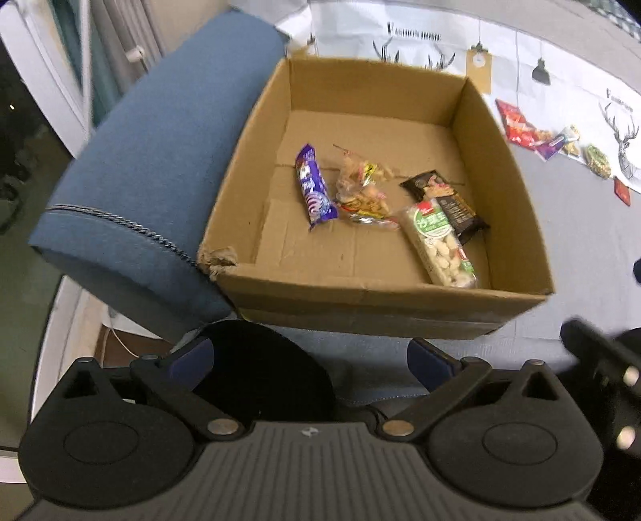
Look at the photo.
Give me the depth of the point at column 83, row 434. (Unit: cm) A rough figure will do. 4 cm.
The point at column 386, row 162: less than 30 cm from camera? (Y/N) N
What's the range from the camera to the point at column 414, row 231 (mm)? 295 mm.
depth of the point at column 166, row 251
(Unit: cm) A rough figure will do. The point at column 166, row 251 sits about 21 cm away.
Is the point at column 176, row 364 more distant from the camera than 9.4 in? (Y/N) N
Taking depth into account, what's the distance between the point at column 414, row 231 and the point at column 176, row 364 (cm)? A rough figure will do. 26 cm or so.
